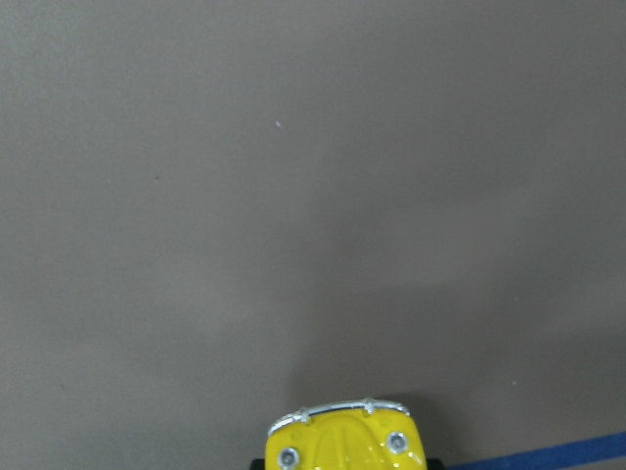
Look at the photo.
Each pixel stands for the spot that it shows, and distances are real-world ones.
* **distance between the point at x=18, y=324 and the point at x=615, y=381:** 219 mm.
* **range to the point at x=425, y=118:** 155 mm.
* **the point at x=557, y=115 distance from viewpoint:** 157 mm.
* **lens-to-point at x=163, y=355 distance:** 162 mm.
